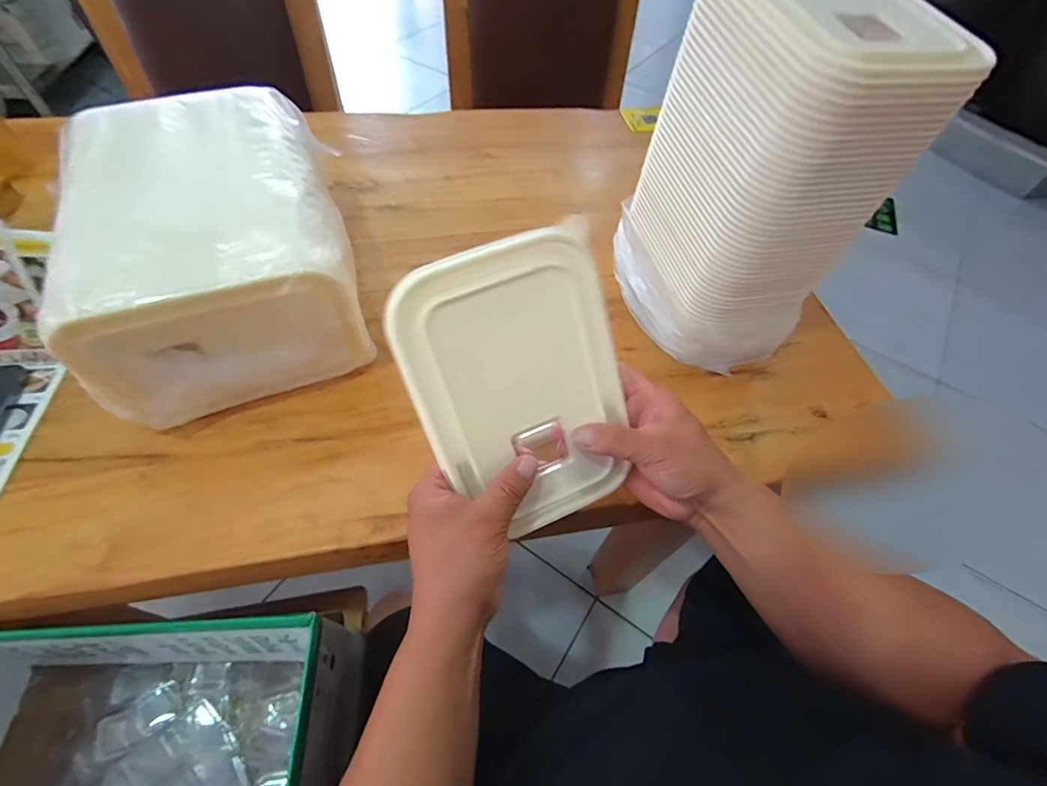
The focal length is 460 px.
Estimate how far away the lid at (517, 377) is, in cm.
30.7
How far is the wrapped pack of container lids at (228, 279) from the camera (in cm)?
44.4
